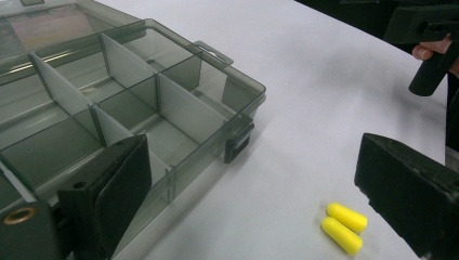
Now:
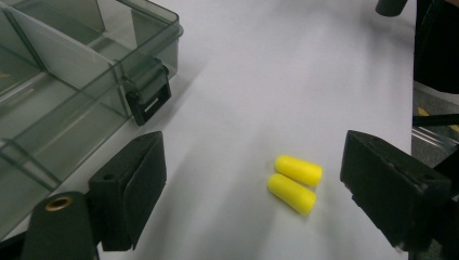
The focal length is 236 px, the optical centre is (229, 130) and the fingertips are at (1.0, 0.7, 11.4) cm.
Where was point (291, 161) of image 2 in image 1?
[341, 209]
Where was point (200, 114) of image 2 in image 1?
[268, 160]
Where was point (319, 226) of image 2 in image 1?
out of view
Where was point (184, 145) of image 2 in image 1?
[256, 183]
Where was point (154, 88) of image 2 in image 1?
[244, 138]
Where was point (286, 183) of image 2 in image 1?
[338, 226]
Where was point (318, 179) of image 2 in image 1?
[364, 227]
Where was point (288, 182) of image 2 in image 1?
[339, 225]
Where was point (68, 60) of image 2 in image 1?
[186, 110]
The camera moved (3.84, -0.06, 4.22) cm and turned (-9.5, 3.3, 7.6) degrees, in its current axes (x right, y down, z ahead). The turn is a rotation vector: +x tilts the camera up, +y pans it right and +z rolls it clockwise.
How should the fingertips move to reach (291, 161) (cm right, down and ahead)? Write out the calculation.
In image 1: (341, 209)
Lens distortion: small
Corrected for the turn = (341, 209) rotated by (9.5, -3.3, -7.6) degrees = (328, 153)
Parallax in x = 328 - 291 = 37 px
Pixels from centre = 328 - 229 = 99 px
Depth = (focal length × move right - pixels from centre × move ahead) / parallax = (236 × 3.84 - 99 × 4.22) / 37 = (906.24 - 417.78) / 37 = 488.46 / 37 = 13.2 cm
Right of the camera = (x - centre x) × depth / focal length = (291 - 229) × 13.2 / 236 = 3.5 cm
Down from the camera = (y - centre y) × depth / focal length = (161 - 130) × 13.2 / 236 = 1.7 cm
Offset = (right, down, depth) - fingertips = (3.5, 1.7, 13.2) - (1.0, 0.7, 11.4) = (2.5, 1.0, 1.8) cm
Between the fingers? maybe
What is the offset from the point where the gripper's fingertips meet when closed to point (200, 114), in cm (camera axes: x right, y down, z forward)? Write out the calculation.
In image 1: (268, 160)
Lens distortion: small
Corrected for the turn = (268, 160) rotated by (9.5, -3.3, -7.6) degrees = (255, 116)
Parallax in x = 255 - 200 = 55 px
Pixels from centre = 255 - 229 = 26 px
Depth = (focal length × move right - pixels from centre × move ahead) / parallax = (236 × 3.84 - 26 × 4.22) / 55 = (906.24 - 109.72) / 55 = 796.52 / 55 = 14.5 cm
Right of the camera = (x - centre x) × depth / focal length = (200 - 229) × 14.5 / 236 = -1.8 cm
Down from the camera = (y - centre y) × depth / focal length = (114 - 130) × 14.5 / 236 = -1.0 cm
Offset = (right, down, depth) - fingertips = (-1.8, -1.0, 14.5) - (1.0, 0.7, 11.4) = (-2.8, -1.7, 3.1) cm
Between the fingers? no
